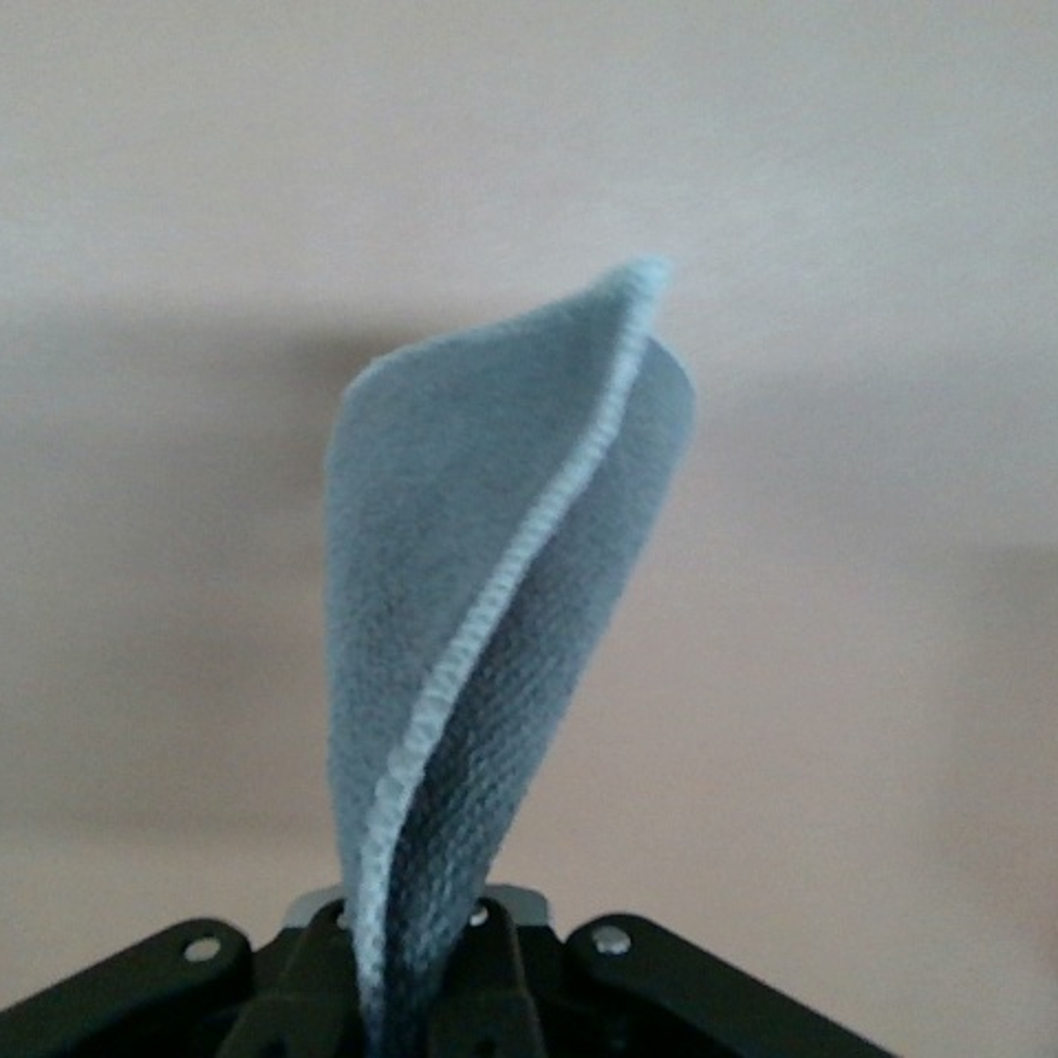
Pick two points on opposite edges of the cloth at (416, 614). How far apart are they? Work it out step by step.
Physical span ≈ 4.1 cm
Opposite edges: (328, 575), (573, 685)
Span in pixels = √((573 - 328)² + (685 - 575)²) = 269 px
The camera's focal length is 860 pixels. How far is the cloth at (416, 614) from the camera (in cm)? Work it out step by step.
Distance = focal length · physical span / span in pixels = 860 · 4.1 / 269 = 13.1 cm
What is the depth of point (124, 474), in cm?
43.2
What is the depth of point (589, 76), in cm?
37.7
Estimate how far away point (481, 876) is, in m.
0.120
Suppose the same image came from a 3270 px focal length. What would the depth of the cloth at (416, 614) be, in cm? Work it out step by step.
Distance = focal length · physical span / span in pixels = 3270 · 4.1 / 269 = 49.8 cm
